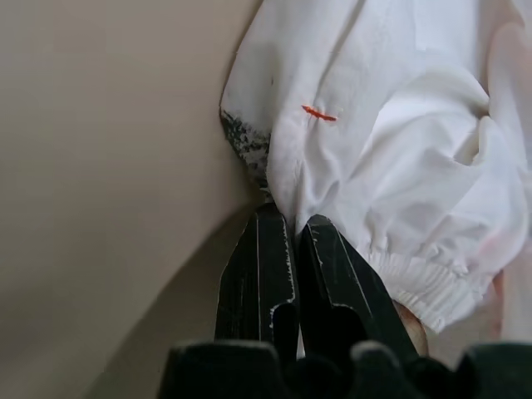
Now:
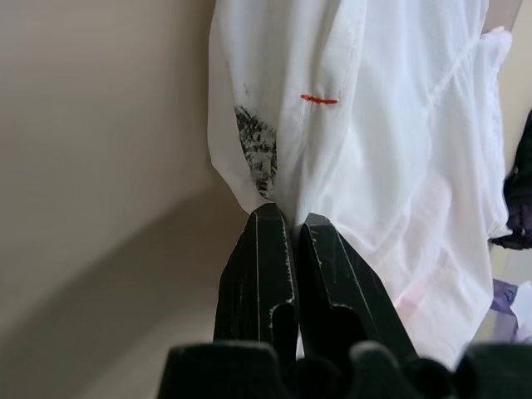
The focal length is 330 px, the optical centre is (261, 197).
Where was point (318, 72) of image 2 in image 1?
moved
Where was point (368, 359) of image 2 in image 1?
on the gripper
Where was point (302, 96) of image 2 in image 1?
moved
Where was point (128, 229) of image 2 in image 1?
out of view
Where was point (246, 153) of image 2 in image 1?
moved
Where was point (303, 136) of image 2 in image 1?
moved
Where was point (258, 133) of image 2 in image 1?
moved
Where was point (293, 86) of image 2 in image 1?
moved
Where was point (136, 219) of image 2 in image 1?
out of view
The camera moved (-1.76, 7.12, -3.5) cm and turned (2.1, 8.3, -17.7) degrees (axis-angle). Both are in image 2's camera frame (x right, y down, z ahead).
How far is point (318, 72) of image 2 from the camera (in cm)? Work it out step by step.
Match in image 1: it moved, so can't triangulate
Depth ~ 7.7 cm
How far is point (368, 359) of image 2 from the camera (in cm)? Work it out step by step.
Match in image 1: it moves with the camera, so can't triangulate
Depth ~ 5.1 cm
